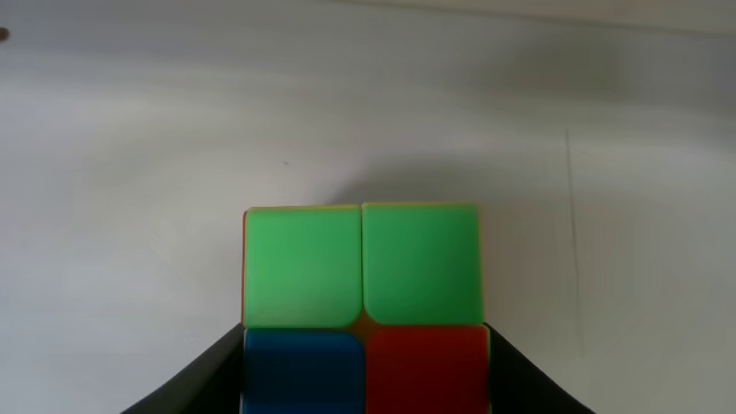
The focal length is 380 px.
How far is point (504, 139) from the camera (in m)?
0.174
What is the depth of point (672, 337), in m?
0.153
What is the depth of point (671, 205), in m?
0.170
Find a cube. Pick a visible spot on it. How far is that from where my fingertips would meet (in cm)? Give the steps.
Where the fingertips would meet: at (367, 326), depth ≈ 9.9 cm
Cube: at (420, 236), depth ≈ 8.5 cm
Ahead = object depth − fingertip depth = 8.5 − 9.9 = -1.4 cm
Right of the fingertips ≈ 1.2 cm
Down from the fingertips ≈ -2.5 cm
Distance = √(ahead² + right² + down²) = √((-1.4)² + 1.2² + (-2.5)²) = 3.1 cm
